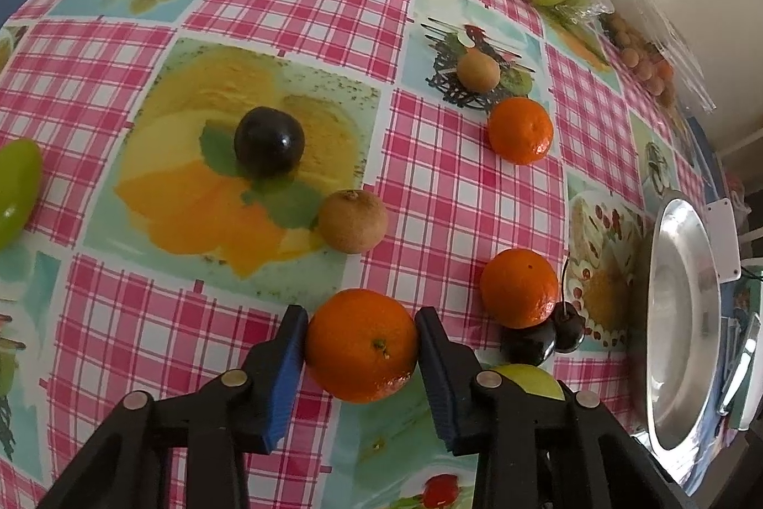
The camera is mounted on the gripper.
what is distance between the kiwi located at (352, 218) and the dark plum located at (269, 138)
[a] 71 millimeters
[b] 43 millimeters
[b]
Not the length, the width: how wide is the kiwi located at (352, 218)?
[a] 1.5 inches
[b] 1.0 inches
[b]
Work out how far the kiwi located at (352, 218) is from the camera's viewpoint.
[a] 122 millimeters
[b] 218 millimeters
[a]
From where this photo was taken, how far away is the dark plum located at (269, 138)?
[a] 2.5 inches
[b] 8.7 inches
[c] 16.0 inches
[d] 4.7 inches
[d]
